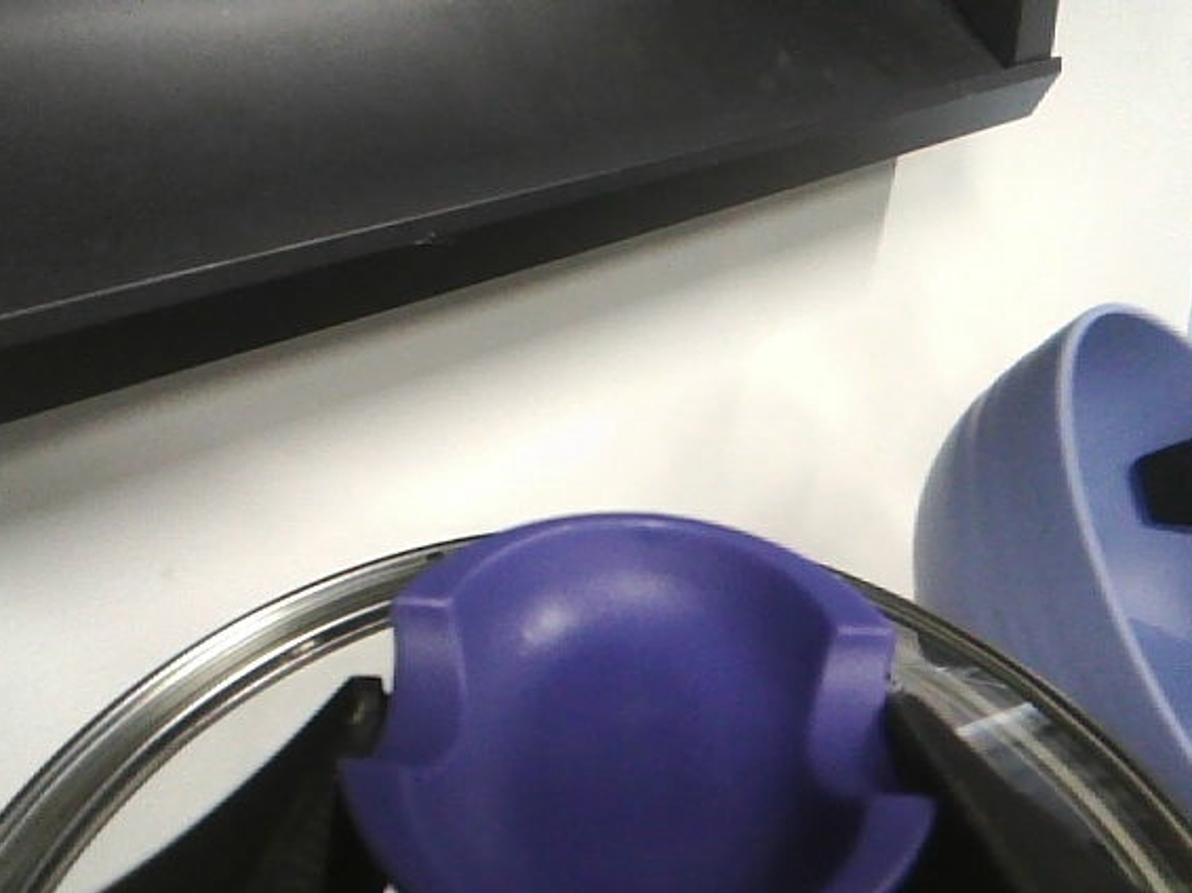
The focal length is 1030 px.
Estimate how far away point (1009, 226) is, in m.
0.599
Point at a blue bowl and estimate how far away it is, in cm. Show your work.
Pixel: (626, 784)
Edge pixels: (397, 680), (921, 839)
Span in pixels = sqrt((921 - 397)^2 + (839 - 680)^2) = 548 px
Real span: about 5.4 cm
Distance = focal length * real span / span in pixels = 1030 * 5.4 / 548 = 10.1 cm
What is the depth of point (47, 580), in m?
0.284
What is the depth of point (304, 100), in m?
0.256
